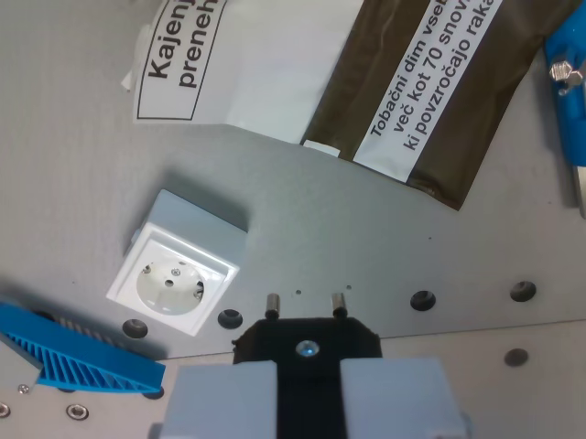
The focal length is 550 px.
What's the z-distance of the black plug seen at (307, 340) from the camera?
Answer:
around 0.122 meters
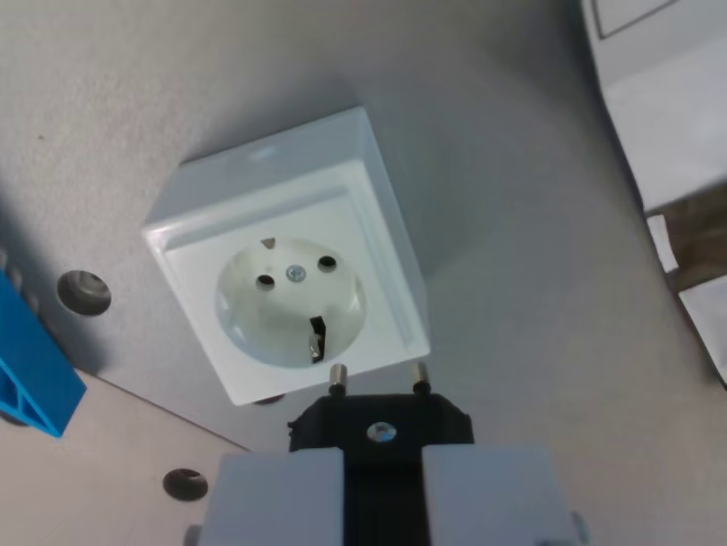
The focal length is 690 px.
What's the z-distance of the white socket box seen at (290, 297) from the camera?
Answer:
around 0.202 meters
